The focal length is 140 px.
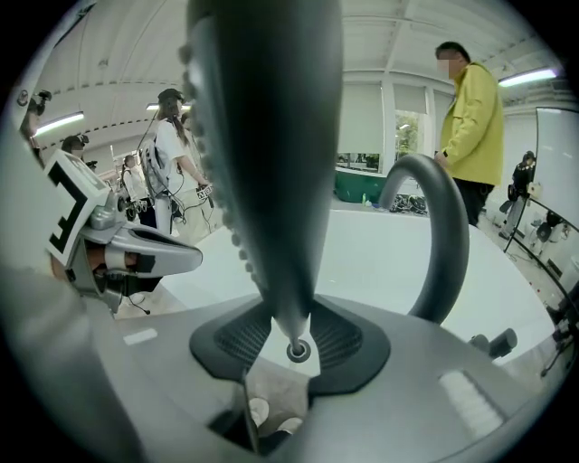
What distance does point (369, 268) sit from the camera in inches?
29.26

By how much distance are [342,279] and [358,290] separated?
12.3 centimetres

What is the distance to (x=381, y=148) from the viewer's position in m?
2.397

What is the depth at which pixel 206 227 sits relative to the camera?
3.617ft

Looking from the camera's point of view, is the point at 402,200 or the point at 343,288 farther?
the point at 402,200

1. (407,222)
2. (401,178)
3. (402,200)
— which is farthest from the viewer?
(402,200)

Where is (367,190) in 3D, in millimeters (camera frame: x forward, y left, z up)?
(2206, -1360, 714)

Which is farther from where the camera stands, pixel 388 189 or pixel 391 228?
pixel 391 228

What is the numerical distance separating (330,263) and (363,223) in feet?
1.039

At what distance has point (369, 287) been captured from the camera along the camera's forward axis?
75.8 cm

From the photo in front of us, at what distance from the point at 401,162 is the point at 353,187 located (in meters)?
2.475

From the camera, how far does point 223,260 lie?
559 mm

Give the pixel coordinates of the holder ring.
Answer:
(296,350)

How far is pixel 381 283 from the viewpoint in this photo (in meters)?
0.729

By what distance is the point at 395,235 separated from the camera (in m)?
0.643

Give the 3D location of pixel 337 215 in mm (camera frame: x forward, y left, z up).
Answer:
(746, -262, 83)

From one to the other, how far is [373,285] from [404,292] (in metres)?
0.211

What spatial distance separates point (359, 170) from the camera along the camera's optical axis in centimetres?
290.0
